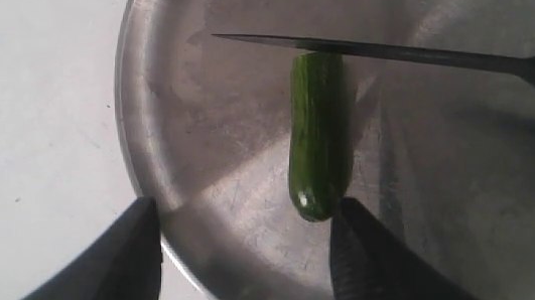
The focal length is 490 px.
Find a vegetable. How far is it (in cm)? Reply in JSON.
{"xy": [319, 141], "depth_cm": 21.1}
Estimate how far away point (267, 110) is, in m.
0.243
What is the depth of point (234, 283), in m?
0.228
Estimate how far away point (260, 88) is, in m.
0.246
